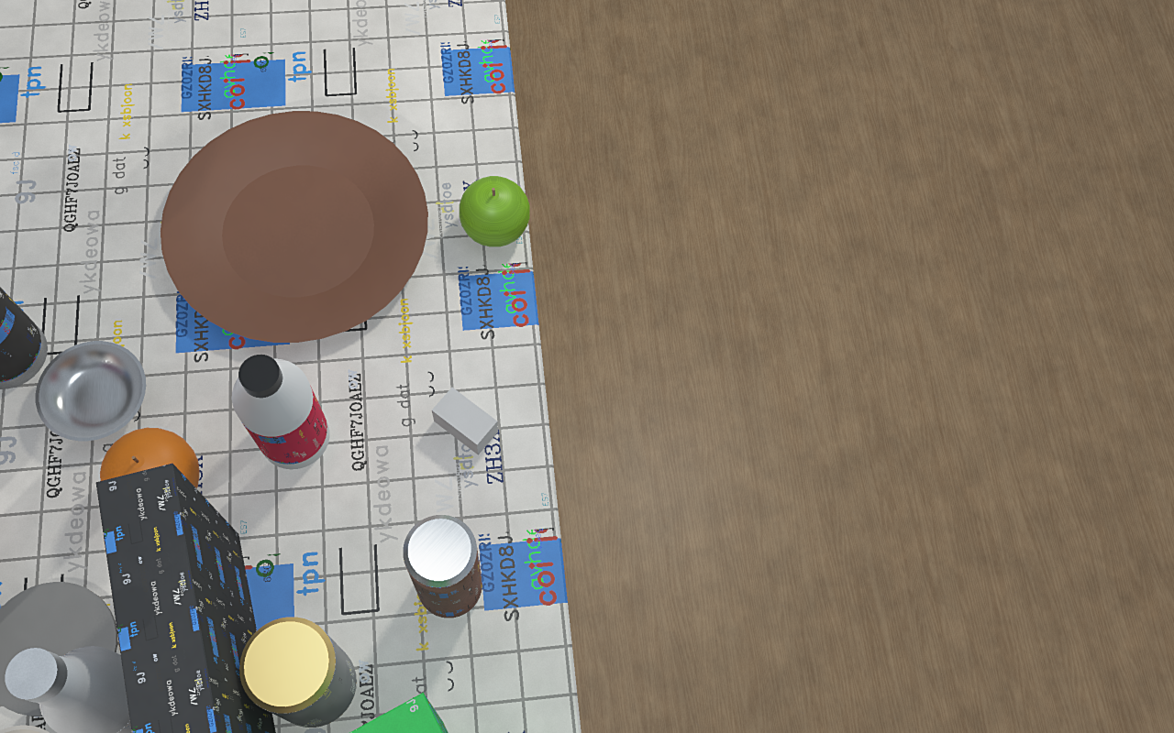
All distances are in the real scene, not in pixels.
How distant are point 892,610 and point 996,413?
0.411 m

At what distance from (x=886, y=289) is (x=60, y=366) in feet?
4.968

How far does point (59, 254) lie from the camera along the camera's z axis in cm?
104.7

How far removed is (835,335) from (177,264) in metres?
1.325

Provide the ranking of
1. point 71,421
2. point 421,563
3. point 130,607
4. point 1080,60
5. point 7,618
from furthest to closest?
point 1080,60 → point 71,421 → point 7,618 → point 421,563 → point 130,607

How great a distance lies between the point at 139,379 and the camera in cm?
99.0

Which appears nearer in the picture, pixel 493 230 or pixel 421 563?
pixel 421 563

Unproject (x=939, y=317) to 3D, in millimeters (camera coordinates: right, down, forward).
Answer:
(641, -89, 2105)

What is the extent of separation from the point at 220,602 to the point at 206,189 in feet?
1.389

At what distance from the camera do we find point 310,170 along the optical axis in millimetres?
1089

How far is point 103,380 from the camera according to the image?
3.281 ft

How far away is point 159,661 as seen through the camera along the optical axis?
72.8 centimetres

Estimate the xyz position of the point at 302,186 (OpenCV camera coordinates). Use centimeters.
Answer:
(-26.6, -16.8, 108.2)

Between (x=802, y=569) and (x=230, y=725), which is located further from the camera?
(x=802, y=569)

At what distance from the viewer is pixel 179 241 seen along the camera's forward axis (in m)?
1.042

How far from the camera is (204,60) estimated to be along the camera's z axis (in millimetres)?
1133

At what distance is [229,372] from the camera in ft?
3.325
